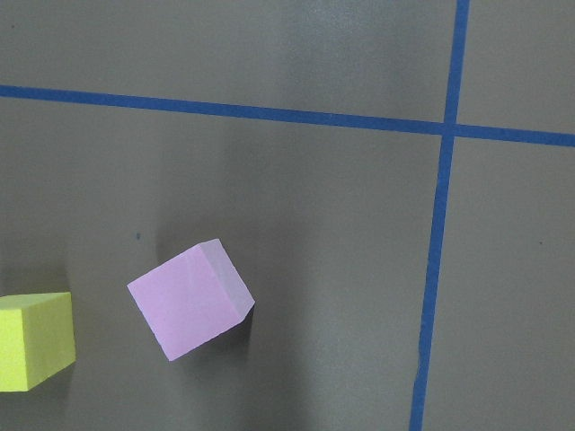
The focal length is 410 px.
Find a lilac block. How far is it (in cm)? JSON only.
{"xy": [190, 299], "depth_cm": 29.1}
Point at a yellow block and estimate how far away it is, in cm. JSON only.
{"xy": [31, 340], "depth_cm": 30.6}
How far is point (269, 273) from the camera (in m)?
0.350
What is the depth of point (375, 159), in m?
0.342
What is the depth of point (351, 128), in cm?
34.3
